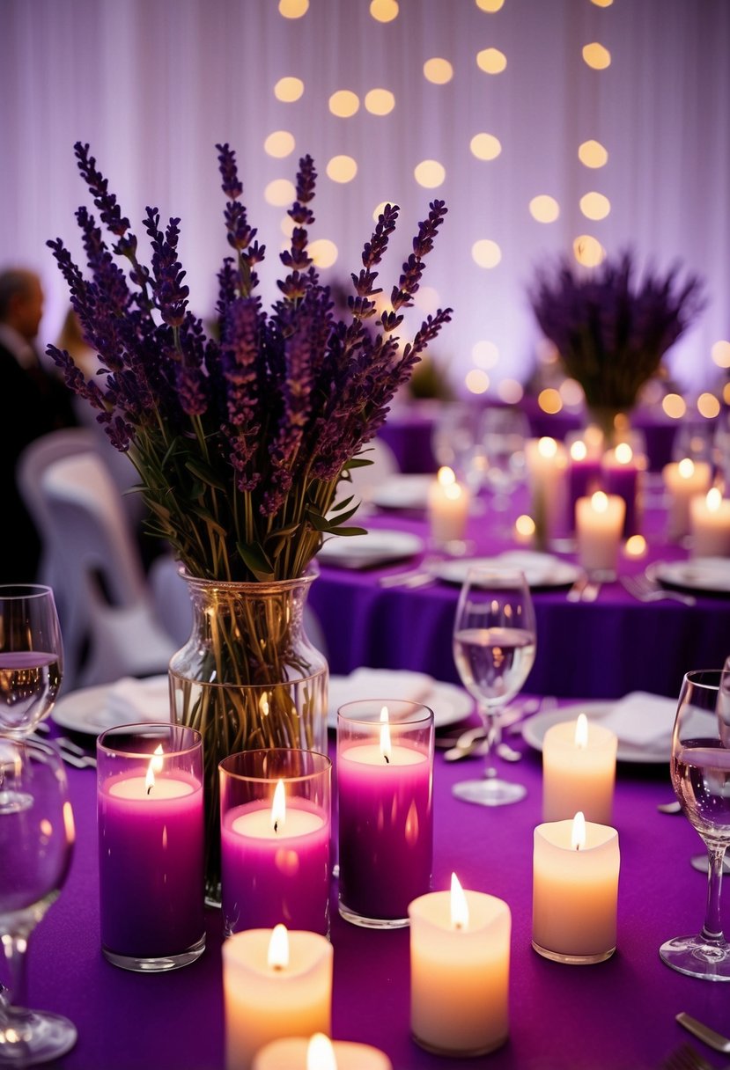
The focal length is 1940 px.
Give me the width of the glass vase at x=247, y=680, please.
12 cm.

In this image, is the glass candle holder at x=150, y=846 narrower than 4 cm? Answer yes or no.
No.

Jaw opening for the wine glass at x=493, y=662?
7 cm.

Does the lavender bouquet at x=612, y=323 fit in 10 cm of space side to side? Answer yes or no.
No.

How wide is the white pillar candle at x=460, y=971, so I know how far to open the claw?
6 cm.

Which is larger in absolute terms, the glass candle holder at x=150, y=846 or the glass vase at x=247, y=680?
The glass vase.

